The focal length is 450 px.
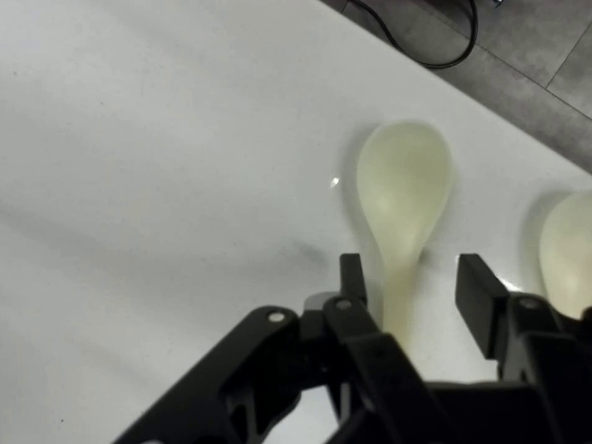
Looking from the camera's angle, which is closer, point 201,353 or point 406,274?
point 406,274

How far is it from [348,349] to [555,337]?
0.047m

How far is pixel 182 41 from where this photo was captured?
17.4 centimetres

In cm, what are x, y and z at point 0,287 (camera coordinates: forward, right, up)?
(20.8, -12.8, -2.9)

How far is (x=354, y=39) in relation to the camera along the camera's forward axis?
0.166 meters

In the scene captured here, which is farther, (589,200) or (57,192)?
(57,192)

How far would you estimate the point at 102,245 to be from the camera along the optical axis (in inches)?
7.80

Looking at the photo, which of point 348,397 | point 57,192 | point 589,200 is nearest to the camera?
point 348,397

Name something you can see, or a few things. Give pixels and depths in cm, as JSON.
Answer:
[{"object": "white spoon", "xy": [404, 169], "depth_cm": 17.1}]

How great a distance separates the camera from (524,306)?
4.70 inches

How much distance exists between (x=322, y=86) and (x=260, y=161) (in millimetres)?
38

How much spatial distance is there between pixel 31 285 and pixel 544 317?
0.202 meters

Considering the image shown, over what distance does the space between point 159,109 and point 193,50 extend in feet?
0.086

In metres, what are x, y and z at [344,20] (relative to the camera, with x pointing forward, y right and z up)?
(0.165, 0.018, 0.074)

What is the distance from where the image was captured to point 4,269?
20.6 cm

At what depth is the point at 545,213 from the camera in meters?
0.172

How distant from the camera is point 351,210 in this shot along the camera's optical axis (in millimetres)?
182

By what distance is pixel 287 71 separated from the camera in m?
0.172
